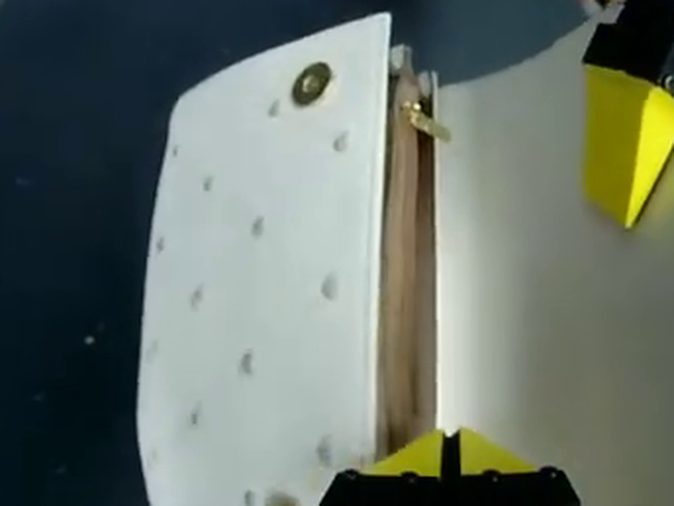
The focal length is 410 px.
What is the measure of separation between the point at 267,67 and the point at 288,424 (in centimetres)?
14.4

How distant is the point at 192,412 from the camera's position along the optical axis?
156 millimetres

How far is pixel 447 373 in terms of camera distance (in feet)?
0.440

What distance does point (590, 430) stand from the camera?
9.6 cm

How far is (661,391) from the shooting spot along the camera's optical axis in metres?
0.078

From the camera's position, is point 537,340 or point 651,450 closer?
point 651,450

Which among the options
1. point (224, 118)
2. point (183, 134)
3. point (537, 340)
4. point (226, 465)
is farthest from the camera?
point (183, 134)

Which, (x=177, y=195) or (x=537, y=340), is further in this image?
(x=177, y=195)

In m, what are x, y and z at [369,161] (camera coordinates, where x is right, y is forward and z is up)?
(0.009, 0.129, 0.029)

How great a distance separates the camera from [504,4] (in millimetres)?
408

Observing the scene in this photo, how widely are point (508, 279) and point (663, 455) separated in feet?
0.247

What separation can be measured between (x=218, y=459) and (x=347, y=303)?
0.084 m

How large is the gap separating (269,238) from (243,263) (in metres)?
0.015

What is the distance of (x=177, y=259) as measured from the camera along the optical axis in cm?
18.1

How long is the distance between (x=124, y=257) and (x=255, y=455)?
0.132 meters

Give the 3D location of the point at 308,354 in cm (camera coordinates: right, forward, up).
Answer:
(-0.9, 12.5, -3.0)

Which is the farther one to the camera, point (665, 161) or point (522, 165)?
point (522, 165)

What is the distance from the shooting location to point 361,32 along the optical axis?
0.472 ft

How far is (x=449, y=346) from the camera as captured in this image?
0.444 feet

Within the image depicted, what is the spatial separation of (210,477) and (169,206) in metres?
0.124

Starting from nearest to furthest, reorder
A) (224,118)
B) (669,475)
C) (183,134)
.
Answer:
1. (669,475)
2. (224,118)
3. (183,134)

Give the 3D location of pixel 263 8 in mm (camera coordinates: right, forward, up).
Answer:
(-64, 262, 173)

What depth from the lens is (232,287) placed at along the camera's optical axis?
0.502ft
